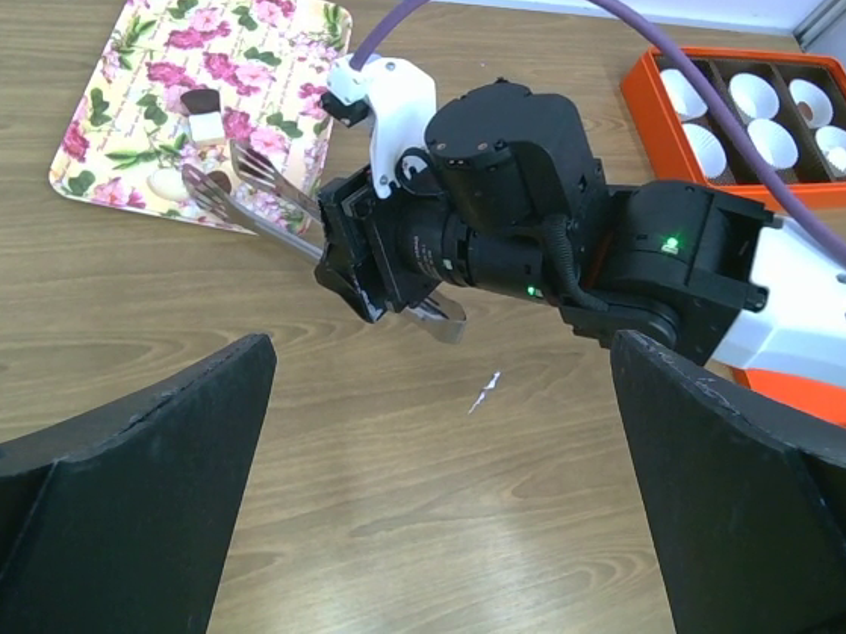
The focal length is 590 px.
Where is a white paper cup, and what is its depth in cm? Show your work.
Location: (772, 141)
Edges: (756, 119), (791, 165)
Size in the image = sqrt((791 - 756)**2 + (165 - 119)**2) = 58 px
Physical size ~ 6.9 cm
Distance from the camera = focal length * physical size / size in the image = 590 * 6.9 / 58 = 70.2 cm
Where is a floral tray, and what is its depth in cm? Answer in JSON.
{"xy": [194, 27], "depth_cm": 58.5}
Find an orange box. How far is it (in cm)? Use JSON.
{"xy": [656, 118], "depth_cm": 66.7}
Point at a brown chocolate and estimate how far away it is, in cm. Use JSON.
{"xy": [197, 100], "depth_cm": 53.9}
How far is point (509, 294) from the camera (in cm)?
32.8
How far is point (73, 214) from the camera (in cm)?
47.8
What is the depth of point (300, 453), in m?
0.451
